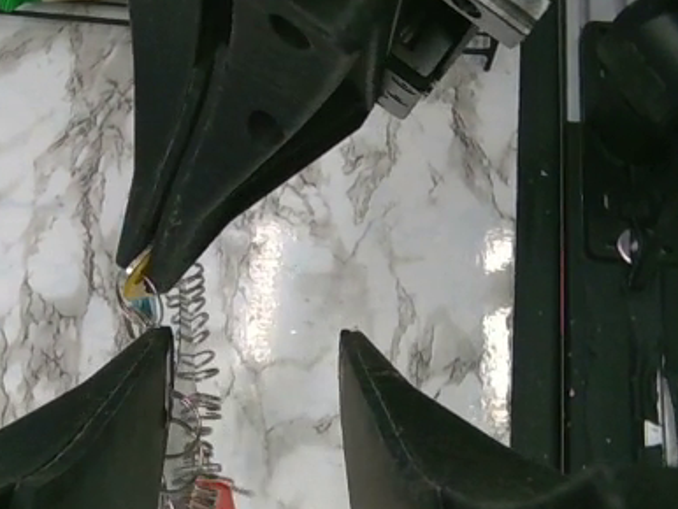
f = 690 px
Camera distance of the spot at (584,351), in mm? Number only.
485
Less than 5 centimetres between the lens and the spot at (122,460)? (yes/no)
No
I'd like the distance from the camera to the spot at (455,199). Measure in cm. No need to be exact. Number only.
52
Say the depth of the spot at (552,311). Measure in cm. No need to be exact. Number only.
50
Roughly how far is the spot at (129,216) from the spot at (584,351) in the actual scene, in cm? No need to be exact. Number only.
39
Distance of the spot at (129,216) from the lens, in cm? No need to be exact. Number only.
17
